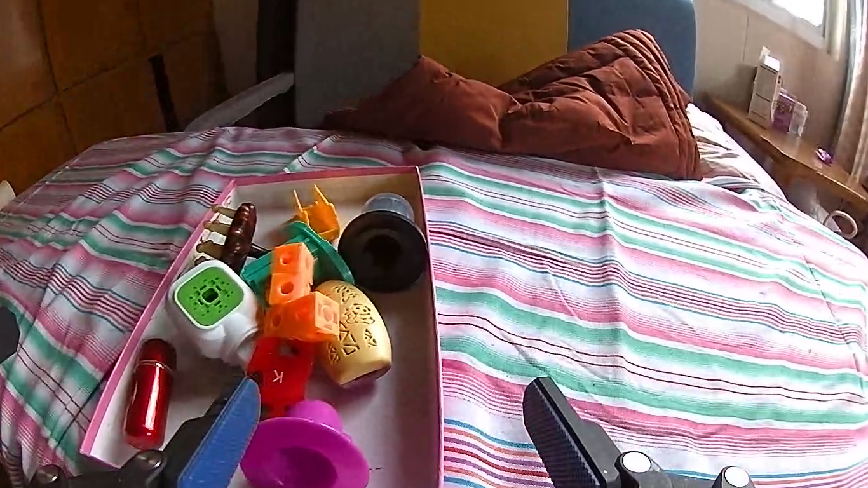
Prompt: Which way does the orange cubes travel if it's shoved outward, away from the photo's middle, right or left?
Response: left

Prompt: To push the orange cubes aside, should the gripper travel along the right or left part of the frame?
Response: left

Prompt: Sorting by position in the frame with the lowest in the image listed first, which of the cream patterned egg located at (359,333) or the black spool comes first?
Response: the cream patterned egg

